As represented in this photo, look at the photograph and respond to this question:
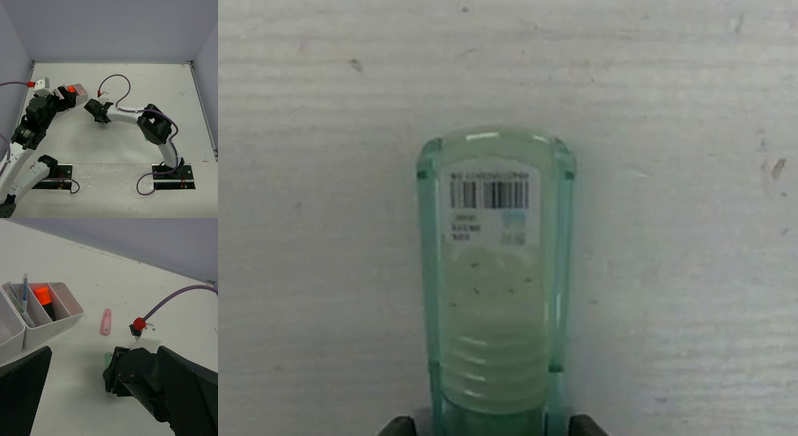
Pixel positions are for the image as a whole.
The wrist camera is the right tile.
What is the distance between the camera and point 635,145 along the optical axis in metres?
0.14

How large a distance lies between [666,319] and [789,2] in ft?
0.19

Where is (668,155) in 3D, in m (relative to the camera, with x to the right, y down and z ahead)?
(0.028, -0.011, 0.141)

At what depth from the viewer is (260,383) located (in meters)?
0.15

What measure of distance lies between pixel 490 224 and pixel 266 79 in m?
0.05

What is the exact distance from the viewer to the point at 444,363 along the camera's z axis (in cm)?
13.2

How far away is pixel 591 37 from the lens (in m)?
0.14

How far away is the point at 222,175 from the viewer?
5.65 inches

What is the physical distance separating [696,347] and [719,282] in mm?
13

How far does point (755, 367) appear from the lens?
144 millimetres

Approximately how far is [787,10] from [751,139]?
0.072 ft

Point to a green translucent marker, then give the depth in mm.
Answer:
[496, 337], 130 mm

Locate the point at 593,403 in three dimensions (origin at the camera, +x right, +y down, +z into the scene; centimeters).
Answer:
(1.6, 3.5, 14.5)

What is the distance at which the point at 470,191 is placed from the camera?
0.12 meters

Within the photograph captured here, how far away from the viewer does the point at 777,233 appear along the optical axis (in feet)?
0.46
